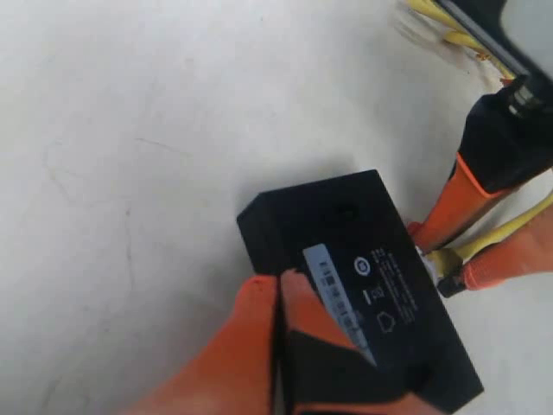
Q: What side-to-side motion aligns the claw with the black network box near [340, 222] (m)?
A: right: 0.020 metres
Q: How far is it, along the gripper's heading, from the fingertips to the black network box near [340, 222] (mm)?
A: 27 millimetres
